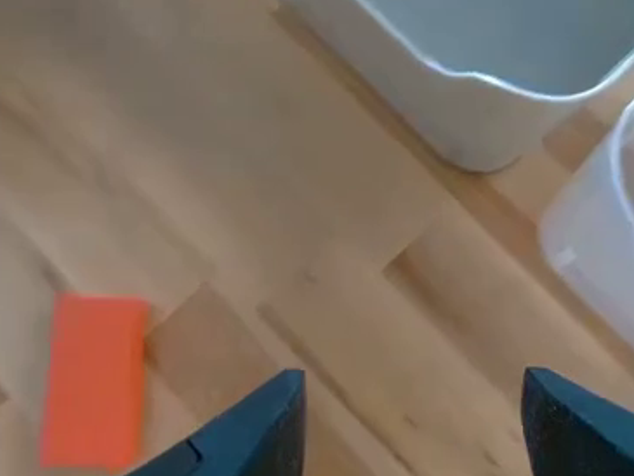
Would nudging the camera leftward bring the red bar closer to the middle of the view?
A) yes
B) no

A

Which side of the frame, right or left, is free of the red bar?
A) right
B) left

A

